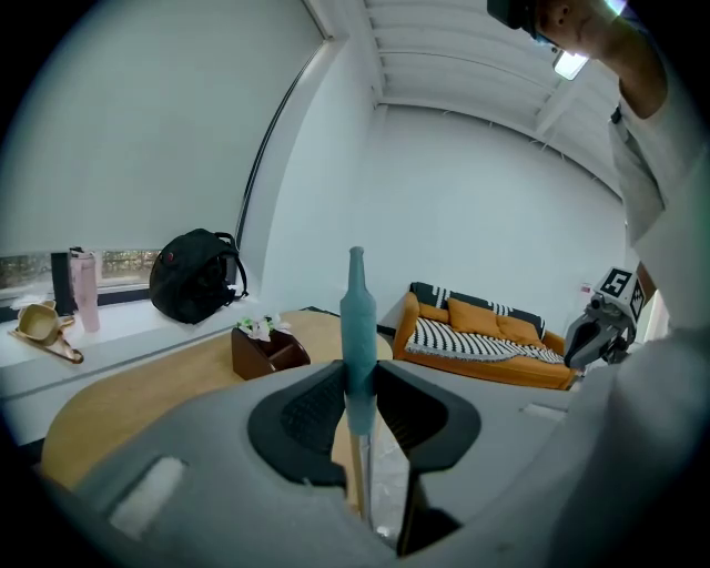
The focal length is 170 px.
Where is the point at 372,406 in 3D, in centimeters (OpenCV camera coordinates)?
(1.0, 8.6, 9.9)

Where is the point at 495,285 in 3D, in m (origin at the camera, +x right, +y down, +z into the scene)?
(1.412, 0.047, 1.432)

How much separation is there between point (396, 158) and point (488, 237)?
4.211ft

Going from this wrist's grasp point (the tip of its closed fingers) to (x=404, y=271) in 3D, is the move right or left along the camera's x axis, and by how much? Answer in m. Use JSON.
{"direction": "right", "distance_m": 0.475}

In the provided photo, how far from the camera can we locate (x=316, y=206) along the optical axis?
1.14m

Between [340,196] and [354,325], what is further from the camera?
[340,196]

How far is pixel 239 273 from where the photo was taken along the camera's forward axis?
927mm

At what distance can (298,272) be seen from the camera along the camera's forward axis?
1168mm

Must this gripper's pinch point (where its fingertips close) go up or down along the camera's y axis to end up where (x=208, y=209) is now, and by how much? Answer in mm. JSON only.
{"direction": "up", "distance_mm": 419}

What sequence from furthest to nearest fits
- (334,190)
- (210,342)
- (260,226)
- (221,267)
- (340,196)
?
(340,196), (334,190), (260,226), (221,267), (210,342)

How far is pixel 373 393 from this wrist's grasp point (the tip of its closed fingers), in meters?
0.02

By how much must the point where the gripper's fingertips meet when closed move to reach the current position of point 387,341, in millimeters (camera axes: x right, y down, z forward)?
(308, 566, 1546)

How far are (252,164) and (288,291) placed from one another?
0.84m

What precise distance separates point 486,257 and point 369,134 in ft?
6.03

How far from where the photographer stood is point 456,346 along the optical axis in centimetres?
97.4

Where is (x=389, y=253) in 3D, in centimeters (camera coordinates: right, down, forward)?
(33.9, -28.4, 169.3)

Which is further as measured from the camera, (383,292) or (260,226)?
(383,292)

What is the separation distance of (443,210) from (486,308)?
1.07 meters

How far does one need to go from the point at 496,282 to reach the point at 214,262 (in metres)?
2.17

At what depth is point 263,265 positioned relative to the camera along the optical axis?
0.86m

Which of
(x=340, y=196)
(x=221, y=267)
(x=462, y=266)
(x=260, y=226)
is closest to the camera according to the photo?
(x=221, y=267)

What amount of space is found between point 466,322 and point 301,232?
1.42m

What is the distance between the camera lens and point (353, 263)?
101mm

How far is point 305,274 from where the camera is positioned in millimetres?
1254

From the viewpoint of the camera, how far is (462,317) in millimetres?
1229

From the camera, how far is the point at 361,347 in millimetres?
96

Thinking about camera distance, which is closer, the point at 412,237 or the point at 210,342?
the point at 210,342
